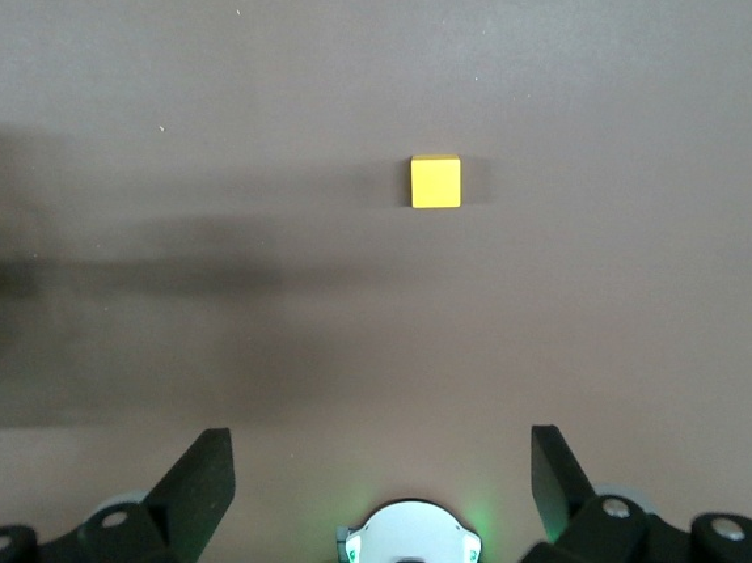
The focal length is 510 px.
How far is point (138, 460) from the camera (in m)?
0.685
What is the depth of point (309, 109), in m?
0.545
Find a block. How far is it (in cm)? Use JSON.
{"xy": [436, 181], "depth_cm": 52.1}
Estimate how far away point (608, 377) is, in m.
0.630
